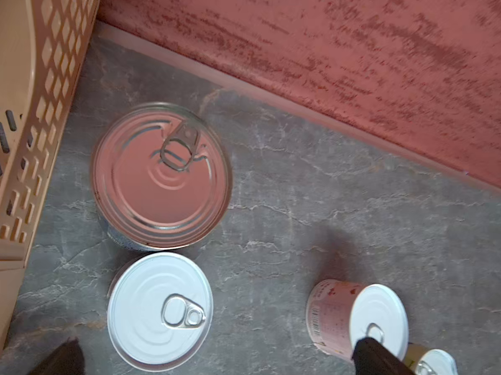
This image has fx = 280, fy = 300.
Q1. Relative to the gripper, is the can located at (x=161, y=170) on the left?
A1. Yes

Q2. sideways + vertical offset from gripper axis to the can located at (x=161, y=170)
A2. Left: 35 mm, up: 21 mm

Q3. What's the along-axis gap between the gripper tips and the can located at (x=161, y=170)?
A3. Approx. 100 mm

